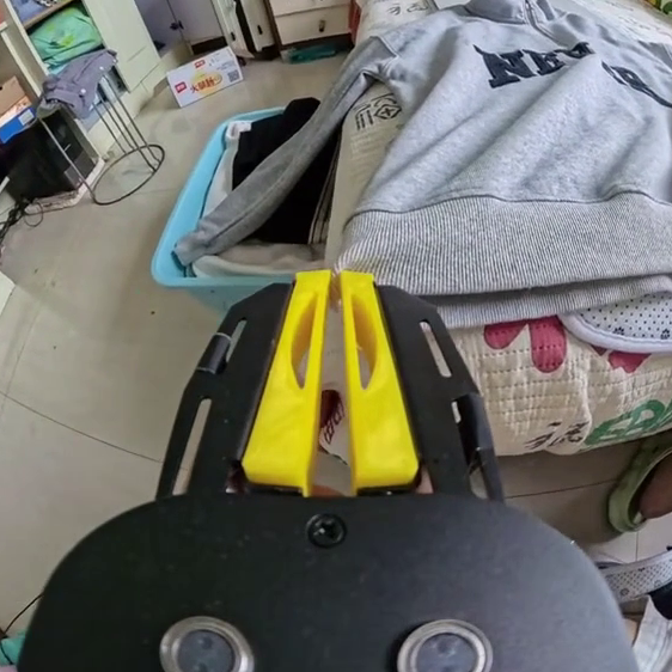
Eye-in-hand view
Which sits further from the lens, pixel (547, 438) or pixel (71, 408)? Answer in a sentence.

Out of pixel (71, 408) and pixel (547, 438), the one further from the camera is pixel (71, 408).

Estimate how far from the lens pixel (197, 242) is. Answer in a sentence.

The distance from the camera to pixel (197, 242) is 587 millimeters.

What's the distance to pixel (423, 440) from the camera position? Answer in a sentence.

The scene depth at pixel (423, 440) is 72 millimeters.

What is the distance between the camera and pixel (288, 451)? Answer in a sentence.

In camera coordinates, pixel (288, 451) has a depth of 71 millimeters.

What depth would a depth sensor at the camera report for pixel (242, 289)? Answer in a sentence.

The photo places pixel (242, 289) at a depth of 550 millimeters.

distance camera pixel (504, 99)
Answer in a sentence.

Along the camera's viewing axis, pixel (504, 99) is 274 millimeters out.

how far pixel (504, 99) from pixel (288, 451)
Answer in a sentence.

The real-world distance between pixel (504, 99) and pixel (288, 451) is approximately 393 millimeters.

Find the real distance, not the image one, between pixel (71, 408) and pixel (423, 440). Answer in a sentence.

The straight-line distance between pixel (71, 408) and pixel (423, 440) is 1147 millimeters.

